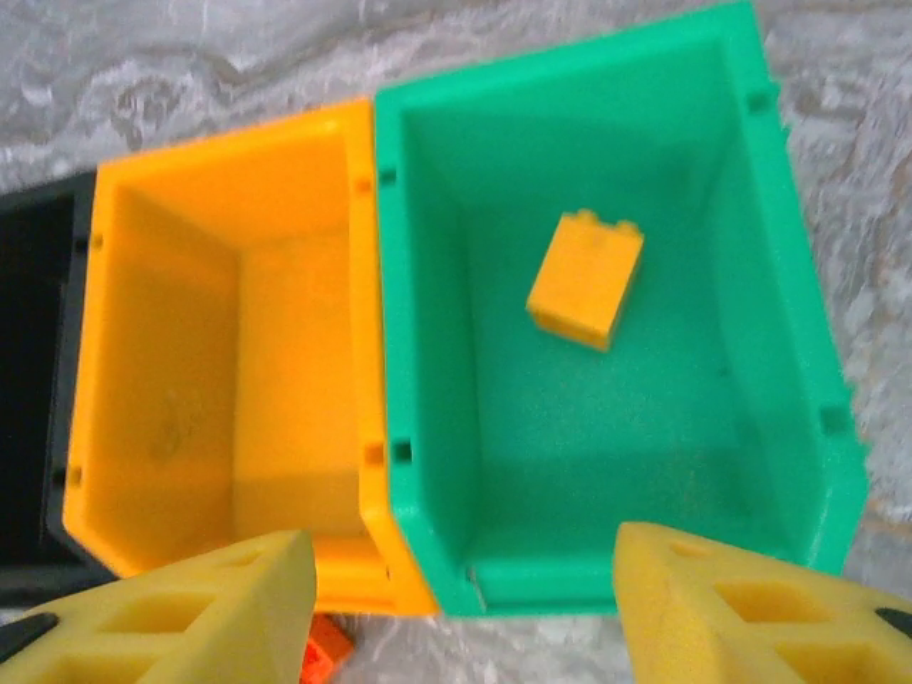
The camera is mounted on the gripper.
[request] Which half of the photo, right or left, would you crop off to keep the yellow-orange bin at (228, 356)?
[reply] right
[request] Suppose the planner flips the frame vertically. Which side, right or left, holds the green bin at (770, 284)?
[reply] right
